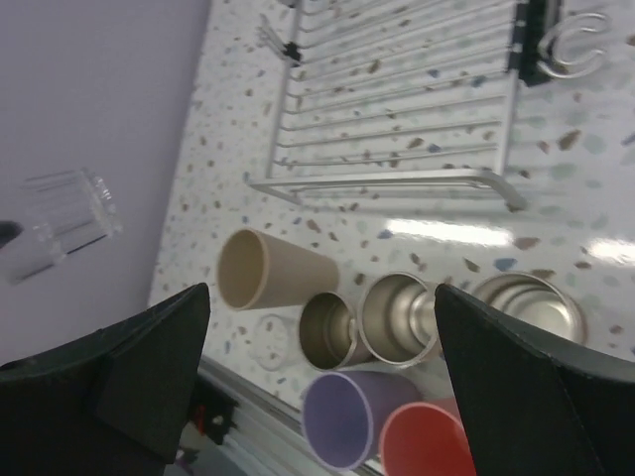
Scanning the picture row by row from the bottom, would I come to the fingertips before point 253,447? nope
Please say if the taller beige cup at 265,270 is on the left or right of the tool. left
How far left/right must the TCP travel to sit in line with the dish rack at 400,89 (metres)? 0.089 metres to the right
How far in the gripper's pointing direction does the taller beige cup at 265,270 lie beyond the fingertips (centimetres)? 14.2 centimetres
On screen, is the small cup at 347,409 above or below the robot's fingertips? below
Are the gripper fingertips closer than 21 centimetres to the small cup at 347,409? nope
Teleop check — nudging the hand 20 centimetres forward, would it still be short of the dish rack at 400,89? yep
